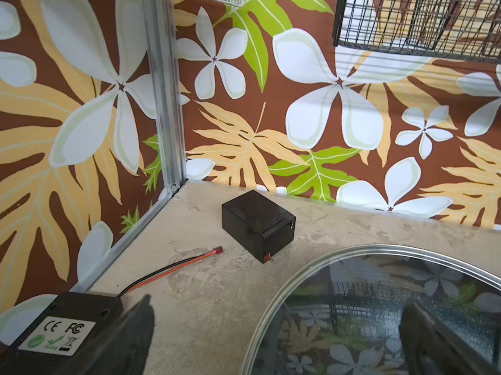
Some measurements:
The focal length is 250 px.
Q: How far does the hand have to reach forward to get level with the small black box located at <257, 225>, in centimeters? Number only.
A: 23.1
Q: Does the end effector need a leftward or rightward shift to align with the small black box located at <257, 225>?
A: left
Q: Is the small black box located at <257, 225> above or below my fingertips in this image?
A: above
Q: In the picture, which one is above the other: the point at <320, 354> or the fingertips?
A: the fingertips
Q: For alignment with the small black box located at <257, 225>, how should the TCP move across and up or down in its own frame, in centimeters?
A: left: 3.1 and down: 13.9
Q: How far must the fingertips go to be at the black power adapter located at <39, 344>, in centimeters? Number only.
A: 27.3
